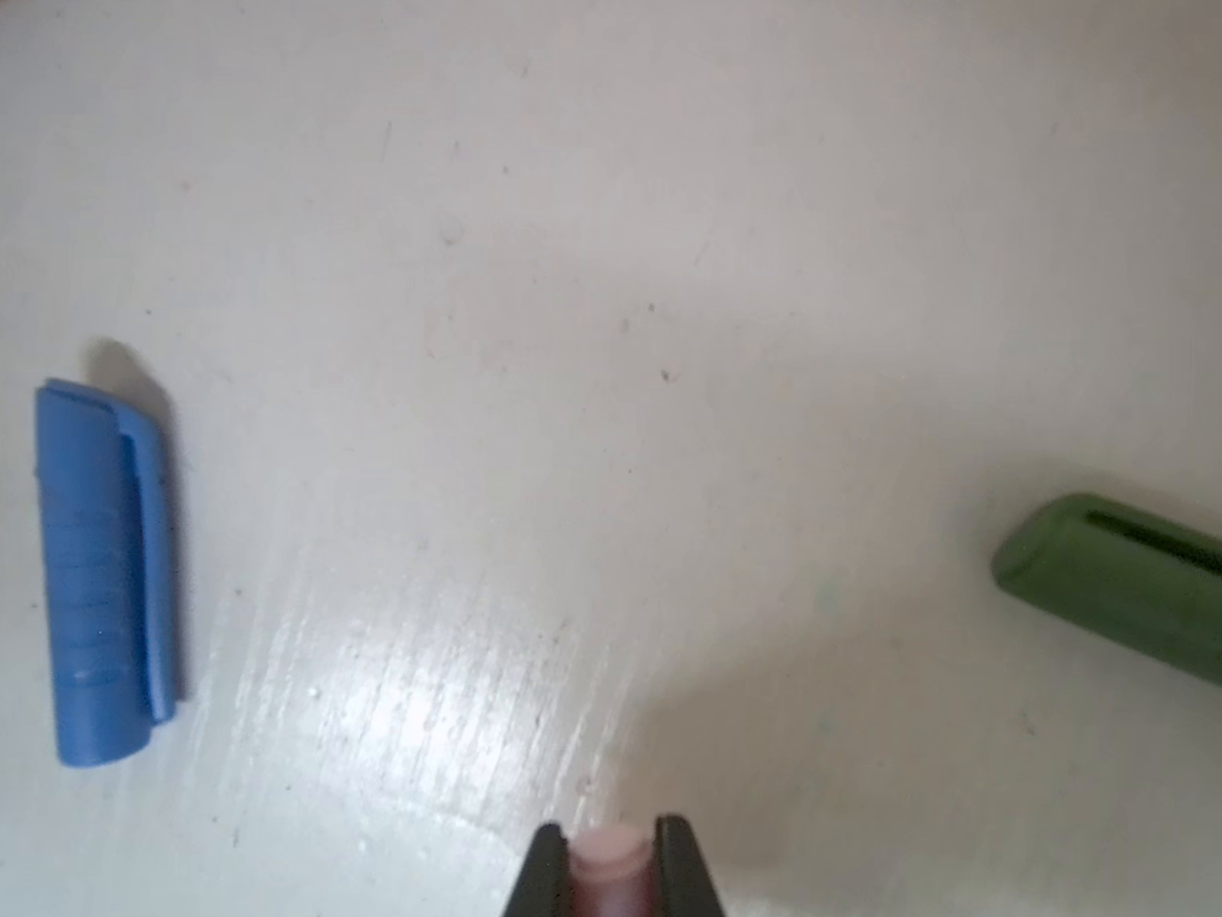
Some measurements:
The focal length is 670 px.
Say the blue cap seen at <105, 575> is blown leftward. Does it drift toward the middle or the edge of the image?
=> the edge
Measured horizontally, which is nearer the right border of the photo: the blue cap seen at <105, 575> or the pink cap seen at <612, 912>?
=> the pink cap
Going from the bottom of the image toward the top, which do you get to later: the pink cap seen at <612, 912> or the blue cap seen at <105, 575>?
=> the blue cap
